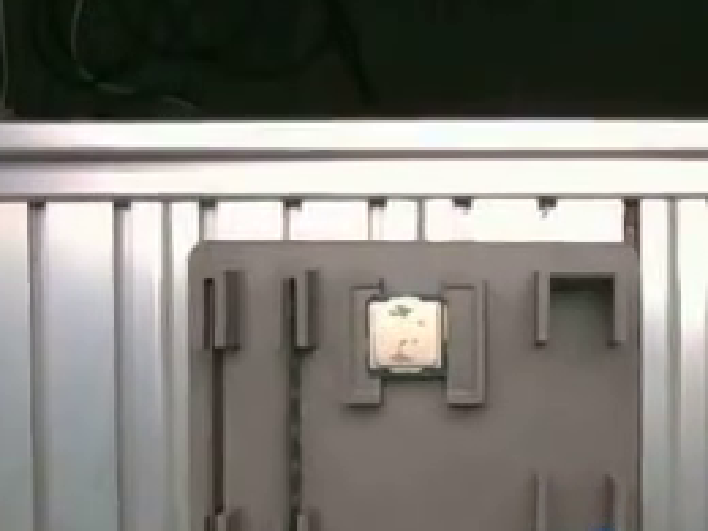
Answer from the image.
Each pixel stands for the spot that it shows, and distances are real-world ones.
Operator: How far is the point at (624,423) located from the point at (63,317)? Answer in a sentence.
Robot: Going straight from the point at (624,423) to the point at (63,317) covers 26.8cm.
Operator: Is a grey fixture plate visible?
Robot: Yes
